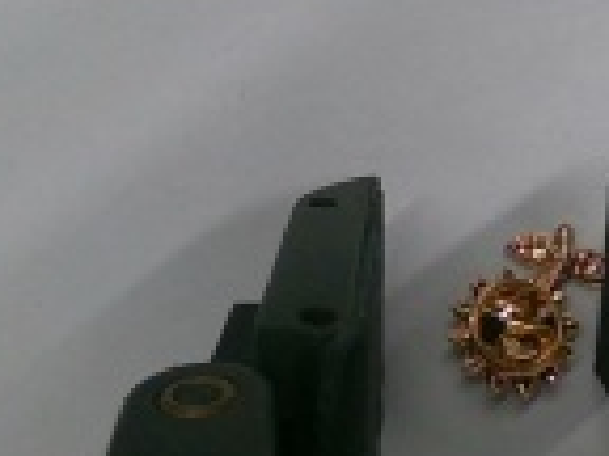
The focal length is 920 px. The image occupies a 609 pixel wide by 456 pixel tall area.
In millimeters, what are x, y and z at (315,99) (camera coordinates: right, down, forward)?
(2, -16, 117)

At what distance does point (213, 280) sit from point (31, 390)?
2.5 cm

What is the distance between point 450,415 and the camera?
0.110 meters

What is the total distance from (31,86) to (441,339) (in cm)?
6.0

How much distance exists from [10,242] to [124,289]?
1.5 cm

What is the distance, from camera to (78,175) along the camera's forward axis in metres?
0.119

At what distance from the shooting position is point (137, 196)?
0.118m

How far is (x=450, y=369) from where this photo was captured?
0.110m

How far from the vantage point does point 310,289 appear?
0.077m

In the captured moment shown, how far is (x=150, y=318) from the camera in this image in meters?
0.116

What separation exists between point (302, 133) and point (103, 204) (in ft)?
0.086

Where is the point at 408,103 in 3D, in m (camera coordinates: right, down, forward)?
(0.013, -0.016, 0.116)

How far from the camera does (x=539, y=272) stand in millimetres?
110

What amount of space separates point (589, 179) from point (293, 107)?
38 mm

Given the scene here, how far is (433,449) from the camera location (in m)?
0.109

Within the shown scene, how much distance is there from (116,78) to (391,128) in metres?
0.035

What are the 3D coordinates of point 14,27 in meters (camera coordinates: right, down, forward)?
(-0.036, -0.025, 0.123)

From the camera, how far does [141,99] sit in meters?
0.120
